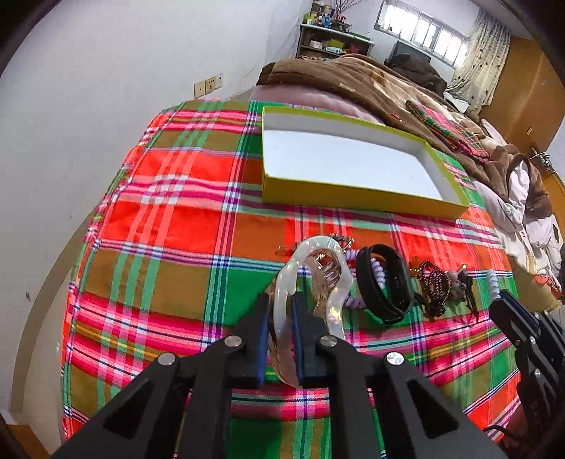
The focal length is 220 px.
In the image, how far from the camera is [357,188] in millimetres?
182

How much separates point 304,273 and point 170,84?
1.059 metres

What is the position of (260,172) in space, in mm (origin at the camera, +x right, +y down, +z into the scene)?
(-19, -75, 222)

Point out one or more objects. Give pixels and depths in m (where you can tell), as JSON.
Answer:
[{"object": "empty yellow-green box", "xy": [353, 198], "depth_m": 0.193}, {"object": "plaid cloth", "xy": [177, 230], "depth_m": 0.169}, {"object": "brown beaded bracelet", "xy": [431, 282]}, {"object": "blue coil", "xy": [493, 282]}]

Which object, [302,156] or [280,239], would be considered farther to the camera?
[302,156]

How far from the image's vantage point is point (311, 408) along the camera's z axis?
0.113 m

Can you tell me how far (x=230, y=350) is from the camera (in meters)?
0.074

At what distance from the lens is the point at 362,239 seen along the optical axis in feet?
0.633

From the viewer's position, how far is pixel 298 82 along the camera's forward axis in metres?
0.413

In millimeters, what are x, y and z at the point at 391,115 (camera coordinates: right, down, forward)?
(317, -360, 474)

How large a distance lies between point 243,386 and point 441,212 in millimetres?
280

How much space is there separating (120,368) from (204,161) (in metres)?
0.215

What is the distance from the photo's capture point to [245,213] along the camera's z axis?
0.619 feet

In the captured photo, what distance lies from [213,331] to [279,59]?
211.9 cm

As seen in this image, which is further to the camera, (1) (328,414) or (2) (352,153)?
(2) (352,153)

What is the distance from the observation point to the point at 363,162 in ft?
0.843

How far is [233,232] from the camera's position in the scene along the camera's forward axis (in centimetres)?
17.8

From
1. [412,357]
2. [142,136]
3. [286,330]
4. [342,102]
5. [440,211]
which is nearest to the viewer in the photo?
[286,330]
